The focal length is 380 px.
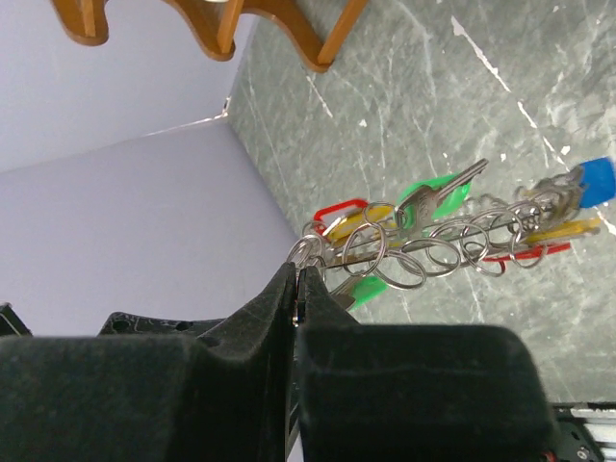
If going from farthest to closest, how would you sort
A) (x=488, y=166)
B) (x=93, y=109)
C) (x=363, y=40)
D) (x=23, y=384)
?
(x=93, y=109), (x=363, y=40), (x=488, y=166), (x=23, y=384)

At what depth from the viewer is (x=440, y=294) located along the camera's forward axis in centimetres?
53.8

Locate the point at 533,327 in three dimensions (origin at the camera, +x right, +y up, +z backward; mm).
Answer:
(258, -117, -443)

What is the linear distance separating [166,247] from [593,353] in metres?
0.667

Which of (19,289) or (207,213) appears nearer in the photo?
(19,289)

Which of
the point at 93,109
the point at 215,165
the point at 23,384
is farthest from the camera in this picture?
the point at 215,165

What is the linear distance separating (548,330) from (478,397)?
1.582ft

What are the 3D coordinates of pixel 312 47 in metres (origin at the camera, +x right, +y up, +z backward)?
(-0.004, 0.253, -0.527)

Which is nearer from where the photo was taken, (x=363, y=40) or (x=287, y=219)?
(x=363, y=40)

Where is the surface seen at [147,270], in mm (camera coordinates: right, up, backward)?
(-305, -78, -687)

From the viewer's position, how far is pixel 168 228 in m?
0.733

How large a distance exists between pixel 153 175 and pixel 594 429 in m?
0.802

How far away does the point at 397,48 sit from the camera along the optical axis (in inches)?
17.73

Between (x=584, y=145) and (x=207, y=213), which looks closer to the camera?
(x=584, y=145)

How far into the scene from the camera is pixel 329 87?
562 millimetres

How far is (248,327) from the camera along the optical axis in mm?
84

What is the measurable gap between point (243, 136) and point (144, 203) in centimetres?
24.8

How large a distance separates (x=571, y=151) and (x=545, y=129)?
0.031 metres

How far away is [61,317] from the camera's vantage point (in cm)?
60.8

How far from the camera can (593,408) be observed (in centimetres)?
42.2

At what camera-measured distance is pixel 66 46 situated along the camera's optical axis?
1.703ft

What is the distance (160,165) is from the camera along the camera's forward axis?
777 millimetres

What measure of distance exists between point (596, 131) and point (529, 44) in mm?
98
